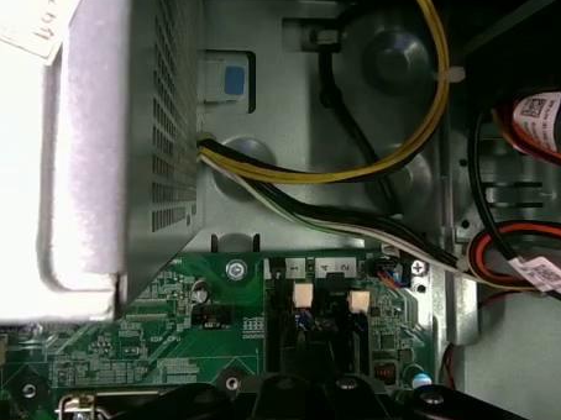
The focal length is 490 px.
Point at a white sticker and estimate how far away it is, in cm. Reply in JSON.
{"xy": [535, 115], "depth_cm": 14.6}
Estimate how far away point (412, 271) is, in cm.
19.6
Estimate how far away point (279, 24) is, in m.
0.212
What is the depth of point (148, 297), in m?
0.188
